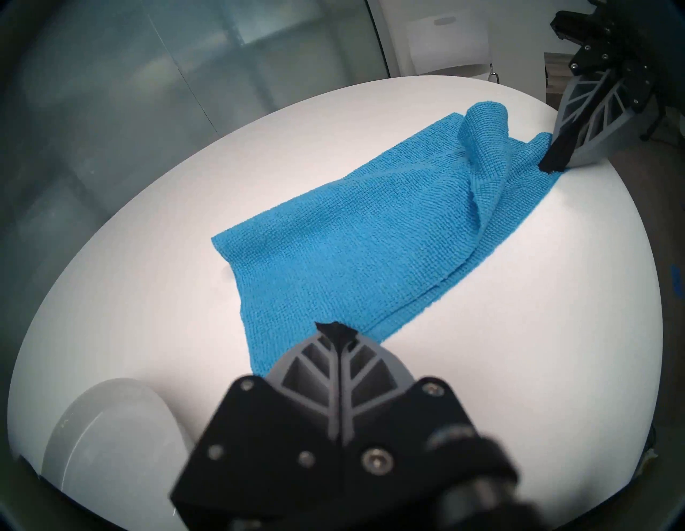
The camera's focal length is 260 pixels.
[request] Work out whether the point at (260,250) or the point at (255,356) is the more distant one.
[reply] I think the point at (260,250).
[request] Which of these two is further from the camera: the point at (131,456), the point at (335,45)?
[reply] Farther: the point at (335,45)
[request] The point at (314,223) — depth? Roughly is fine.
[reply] Depth: 18 centimeters.
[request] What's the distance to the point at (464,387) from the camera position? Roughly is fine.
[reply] Maybe 9 centimeters.
